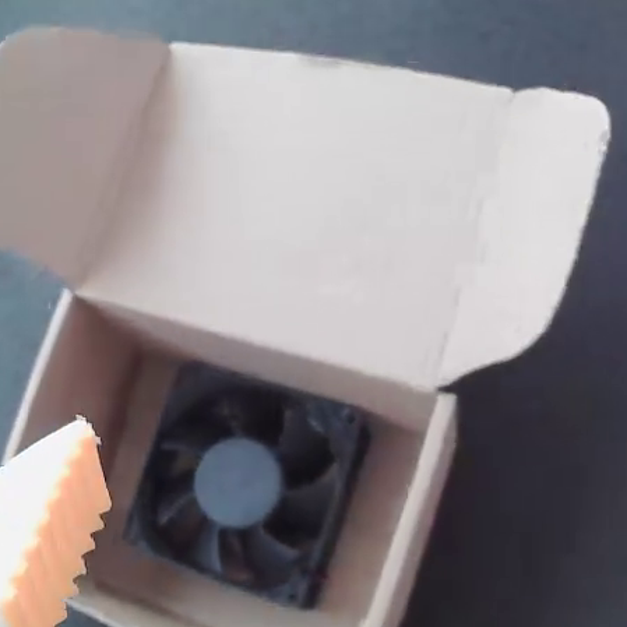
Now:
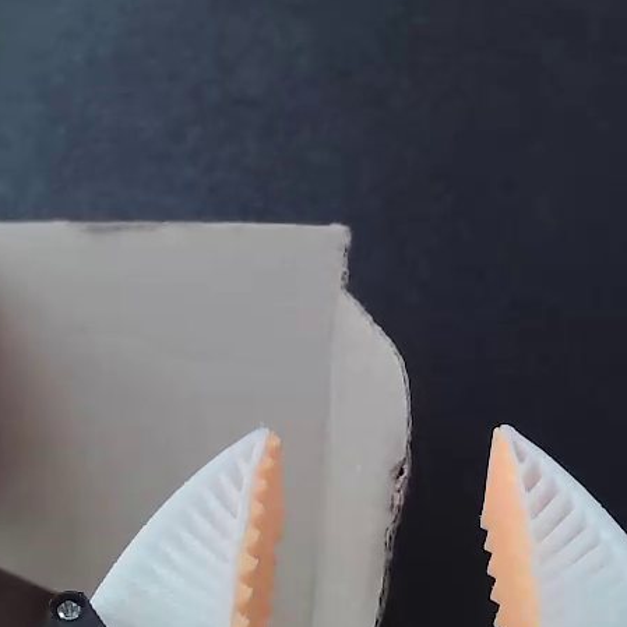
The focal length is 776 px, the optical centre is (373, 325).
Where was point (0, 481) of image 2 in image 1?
[162, 238]
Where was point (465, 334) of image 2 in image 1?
hidden
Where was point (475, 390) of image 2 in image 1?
hidden
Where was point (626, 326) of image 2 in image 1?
out of view
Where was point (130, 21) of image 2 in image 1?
out of view
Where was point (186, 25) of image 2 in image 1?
out of view
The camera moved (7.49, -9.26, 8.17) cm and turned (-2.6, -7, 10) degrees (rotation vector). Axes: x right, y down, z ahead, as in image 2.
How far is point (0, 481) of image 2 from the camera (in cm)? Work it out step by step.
In image 1: (162, 238)
Lens distortion: too large to triangulate
Estimated depth: about 23.6 cm
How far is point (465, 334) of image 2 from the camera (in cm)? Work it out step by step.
In image 1: hidden, so can't triangulate
Estimated depth: about 30.6 cm
